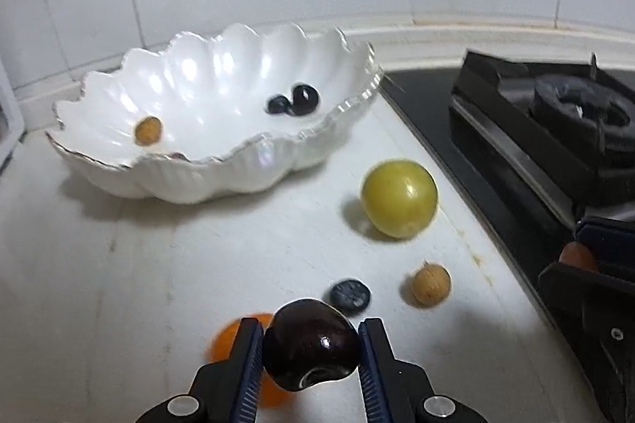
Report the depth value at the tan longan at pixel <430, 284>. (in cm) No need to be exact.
21 cm
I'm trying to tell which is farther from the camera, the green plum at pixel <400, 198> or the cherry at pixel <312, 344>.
The green plum
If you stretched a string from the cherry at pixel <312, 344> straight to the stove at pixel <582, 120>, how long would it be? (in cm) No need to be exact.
29 cm
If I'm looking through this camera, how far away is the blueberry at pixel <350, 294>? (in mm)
212 mm
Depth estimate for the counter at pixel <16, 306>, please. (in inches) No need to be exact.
9 in
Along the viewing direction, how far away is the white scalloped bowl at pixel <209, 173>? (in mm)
235 mm
